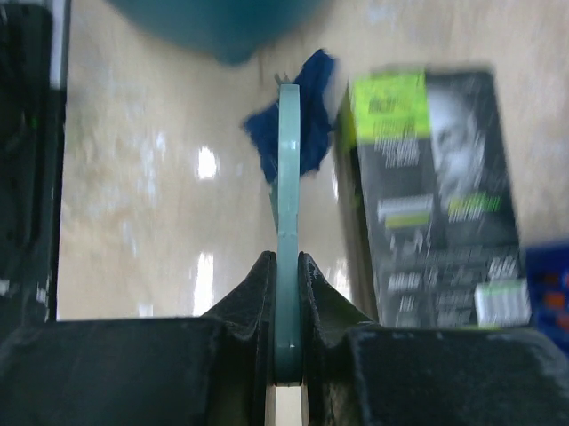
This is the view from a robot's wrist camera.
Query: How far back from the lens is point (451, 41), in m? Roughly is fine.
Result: 0.29
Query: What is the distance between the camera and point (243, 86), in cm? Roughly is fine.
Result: 28
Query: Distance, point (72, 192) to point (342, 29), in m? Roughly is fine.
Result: 0.26
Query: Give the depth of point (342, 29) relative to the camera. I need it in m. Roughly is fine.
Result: 0.29
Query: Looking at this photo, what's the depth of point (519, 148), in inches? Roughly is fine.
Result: 11
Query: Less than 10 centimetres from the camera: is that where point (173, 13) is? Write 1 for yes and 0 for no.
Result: 0
